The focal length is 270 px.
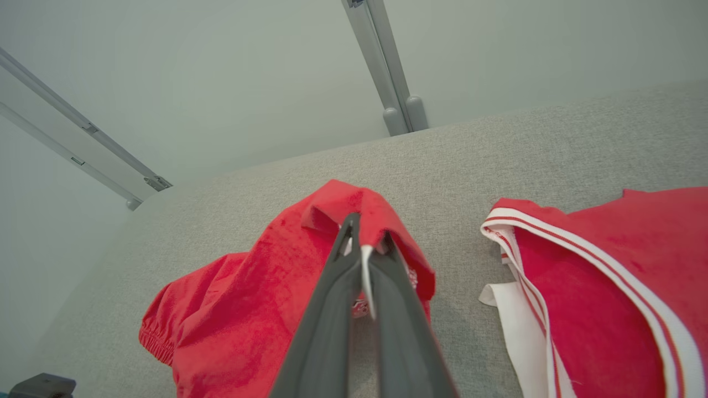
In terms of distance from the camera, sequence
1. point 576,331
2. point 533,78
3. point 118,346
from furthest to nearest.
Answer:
point 533,78
point 118,346
point 576,331

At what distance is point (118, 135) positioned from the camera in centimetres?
88.7

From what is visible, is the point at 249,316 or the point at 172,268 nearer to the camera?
the point at 249,316

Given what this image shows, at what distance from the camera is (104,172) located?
893 mm

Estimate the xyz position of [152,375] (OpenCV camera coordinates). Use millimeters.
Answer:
(-210, 188, 277)

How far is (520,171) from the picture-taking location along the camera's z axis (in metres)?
0.244

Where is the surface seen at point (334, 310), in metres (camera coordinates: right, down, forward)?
(-0.004, 0.027, 0.065)

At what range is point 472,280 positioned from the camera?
0.201m

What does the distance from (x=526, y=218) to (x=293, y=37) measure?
56.4cm

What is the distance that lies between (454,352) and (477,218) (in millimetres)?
108

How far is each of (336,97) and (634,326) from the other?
62.7 centimetres

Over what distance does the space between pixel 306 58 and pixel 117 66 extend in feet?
1.693

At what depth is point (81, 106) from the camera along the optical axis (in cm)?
81.0

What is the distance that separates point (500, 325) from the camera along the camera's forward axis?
0.579ft

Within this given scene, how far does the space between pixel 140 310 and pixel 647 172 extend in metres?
0.548

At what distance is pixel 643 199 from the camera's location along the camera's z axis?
0.163 meters

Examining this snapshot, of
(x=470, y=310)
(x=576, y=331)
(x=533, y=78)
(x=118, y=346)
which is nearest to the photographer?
(x=576, y=331)

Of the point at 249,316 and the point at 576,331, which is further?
the point at 249,316

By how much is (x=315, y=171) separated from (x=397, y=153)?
0.120 meters

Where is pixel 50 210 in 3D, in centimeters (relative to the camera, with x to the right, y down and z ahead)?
(-86.0, 3.8, 73.6)

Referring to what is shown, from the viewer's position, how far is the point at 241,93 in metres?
0.683

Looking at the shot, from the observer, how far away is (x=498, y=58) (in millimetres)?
520
